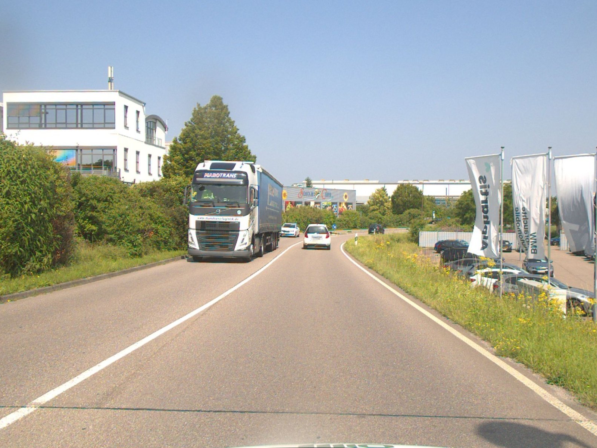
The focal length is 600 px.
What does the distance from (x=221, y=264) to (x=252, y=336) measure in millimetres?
15174

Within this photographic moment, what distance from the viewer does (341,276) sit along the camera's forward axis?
18.1 meters

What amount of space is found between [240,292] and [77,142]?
5230 centimetres

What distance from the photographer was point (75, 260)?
17468 mm

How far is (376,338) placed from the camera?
8153 mm

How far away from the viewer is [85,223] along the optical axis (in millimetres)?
22637

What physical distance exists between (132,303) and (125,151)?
5349cm

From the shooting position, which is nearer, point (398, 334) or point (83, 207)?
point (398, 334)

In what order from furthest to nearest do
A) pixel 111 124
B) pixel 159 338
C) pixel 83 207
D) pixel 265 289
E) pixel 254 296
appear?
pixel 111 124
pixel 83 207
pixel 265 289
pixel 254 296
pixel 159 338

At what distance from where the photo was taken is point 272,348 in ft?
24.5

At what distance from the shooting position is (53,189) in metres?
16.0

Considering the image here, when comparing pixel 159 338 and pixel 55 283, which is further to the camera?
pixel 55 283

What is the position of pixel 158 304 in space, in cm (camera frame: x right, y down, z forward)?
(-272, 149, 1177)

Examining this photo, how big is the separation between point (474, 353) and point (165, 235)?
20.8m

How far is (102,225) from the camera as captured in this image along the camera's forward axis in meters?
22.0

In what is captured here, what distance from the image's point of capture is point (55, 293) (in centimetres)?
1379

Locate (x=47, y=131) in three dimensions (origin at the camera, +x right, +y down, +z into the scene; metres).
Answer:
(-25.12, -8.84, 60.95)

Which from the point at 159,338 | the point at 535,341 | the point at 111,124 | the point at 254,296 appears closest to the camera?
the point at 535,341

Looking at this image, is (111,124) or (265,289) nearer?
(265,289)

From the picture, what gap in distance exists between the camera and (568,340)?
265 inches

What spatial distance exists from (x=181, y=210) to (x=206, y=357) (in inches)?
885

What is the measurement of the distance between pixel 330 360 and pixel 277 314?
3461mm

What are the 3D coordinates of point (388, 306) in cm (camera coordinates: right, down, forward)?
(172, 149, 1147)
